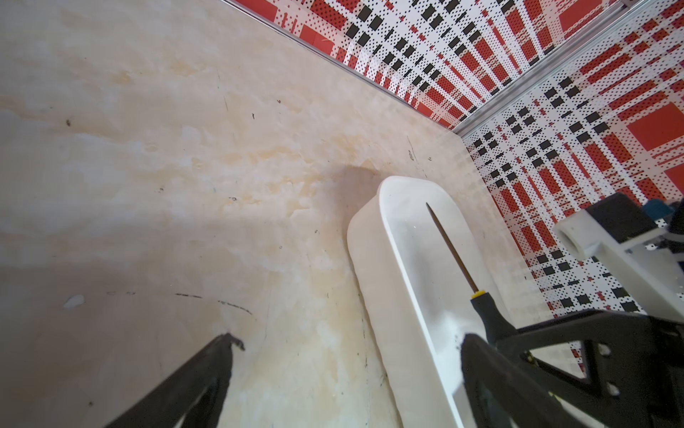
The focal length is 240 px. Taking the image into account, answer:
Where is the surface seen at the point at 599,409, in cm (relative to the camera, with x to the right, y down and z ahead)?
(16.8, 12.3, 15.9)

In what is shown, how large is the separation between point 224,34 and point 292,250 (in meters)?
0.242

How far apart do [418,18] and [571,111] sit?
1.542 ft

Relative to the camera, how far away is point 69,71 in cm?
15.5

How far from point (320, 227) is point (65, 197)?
166mm

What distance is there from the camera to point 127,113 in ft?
0.546

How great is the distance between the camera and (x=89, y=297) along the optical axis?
0.119 m

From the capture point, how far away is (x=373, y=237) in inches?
8.14

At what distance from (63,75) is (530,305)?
713 mm

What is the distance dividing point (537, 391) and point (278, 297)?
6.05 inches

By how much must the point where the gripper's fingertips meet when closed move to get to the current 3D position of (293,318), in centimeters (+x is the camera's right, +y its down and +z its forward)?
(-3.8, 2.4, 8.4)

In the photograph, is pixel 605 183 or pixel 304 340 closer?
pixel 304 340

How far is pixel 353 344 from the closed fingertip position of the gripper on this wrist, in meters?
0.120

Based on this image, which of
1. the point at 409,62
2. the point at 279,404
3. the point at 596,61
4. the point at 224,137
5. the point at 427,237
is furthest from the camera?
the point at 596,61

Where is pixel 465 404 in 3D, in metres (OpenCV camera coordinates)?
(0.128, 0.192, 0.255)

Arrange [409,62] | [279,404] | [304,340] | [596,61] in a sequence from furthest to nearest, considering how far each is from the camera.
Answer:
[596,61] > [409,62] > [304,340] > [279,404]

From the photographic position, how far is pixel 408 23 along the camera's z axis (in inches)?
17.84

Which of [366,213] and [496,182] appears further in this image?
[496,182]

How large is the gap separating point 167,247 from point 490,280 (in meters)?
0.312

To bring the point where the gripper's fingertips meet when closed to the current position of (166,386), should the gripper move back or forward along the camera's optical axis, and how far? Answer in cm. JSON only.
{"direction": "back", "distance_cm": 2.7}

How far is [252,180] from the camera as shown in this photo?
208 millimetres

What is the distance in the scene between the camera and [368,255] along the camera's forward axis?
21.2 centimetres

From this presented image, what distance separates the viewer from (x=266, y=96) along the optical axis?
0.266m

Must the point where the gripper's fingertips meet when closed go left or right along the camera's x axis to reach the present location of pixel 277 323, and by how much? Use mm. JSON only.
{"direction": "left", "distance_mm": 48}

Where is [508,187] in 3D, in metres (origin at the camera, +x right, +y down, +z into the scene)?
(0.474, -0.065, 0.698)

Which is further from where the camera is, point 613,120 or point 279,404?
point 613,120

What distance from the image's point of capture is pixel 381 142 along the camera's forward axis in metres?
0.395
